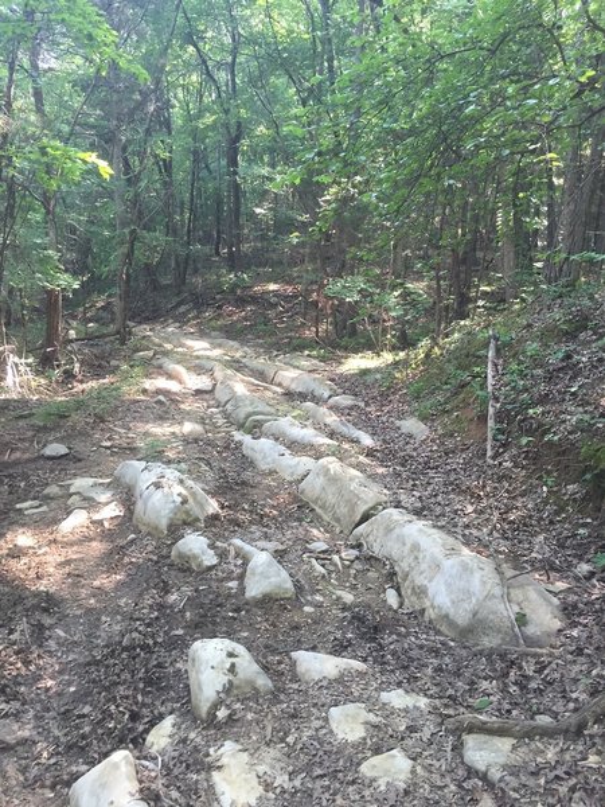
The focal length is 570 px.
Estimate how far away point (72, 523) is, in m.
5.883
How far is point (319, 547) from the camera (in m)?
5.266
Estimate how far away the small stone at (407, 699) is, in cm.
329.9
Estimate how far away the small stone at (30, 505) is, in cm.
631.6
